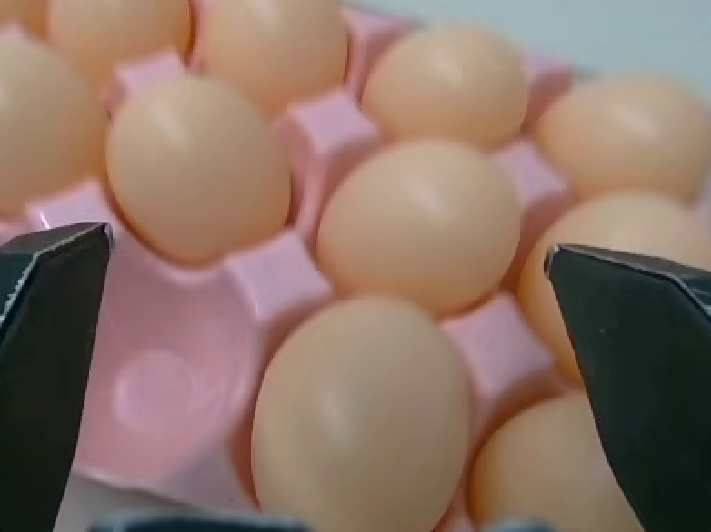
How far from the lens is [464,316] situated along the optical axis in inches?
5.95

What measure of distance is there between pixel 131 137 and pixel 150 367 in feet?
0.17

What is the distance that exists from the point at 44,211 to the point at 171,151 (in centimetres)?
3.1

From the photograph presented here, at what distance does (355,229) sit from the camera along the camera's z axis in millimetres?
152

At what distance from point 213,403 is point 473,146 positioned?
0.09 metres

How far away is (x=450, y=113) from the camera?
17.2 centimetres

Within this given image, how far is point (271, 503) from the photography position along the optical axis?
125 millimetres

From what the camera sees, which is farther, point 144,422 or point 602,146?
point 602,146

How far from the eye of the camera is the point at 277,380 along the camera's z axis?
0.424 feet

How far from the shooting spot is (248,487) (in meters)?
0.13

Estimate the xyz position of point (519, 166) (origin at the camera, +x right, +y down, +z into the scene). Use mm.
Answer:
(37, -23, 170)

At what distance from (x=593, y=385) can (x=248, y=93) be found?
0.11m

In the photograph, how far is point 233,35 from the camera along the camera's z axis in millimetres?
177

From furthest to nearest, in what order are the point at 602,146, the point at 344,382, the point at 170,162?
the point at 602,146, the point at 170,162, the point at 344,382

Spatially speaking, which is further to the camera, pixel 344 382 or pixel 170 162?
pixel 170 162

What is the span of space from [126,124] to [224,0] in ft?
0.17

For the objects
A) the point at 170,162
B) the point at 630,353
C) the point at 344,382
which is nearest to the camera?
the point at 630,353

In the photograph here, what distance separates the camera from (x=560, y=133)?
0.18 metres

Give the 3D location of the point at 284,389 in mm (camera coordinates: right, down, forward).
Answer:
(-13, 21, 127)

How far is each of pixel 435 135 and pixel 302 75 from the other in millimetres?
37

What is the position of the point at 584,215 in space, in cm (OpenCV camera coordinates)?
(4.8, -1.1, 15.8)

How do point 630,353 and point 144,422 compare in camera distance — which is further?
point 144,422

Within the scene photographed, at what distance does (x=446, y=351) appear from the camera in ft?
0.43
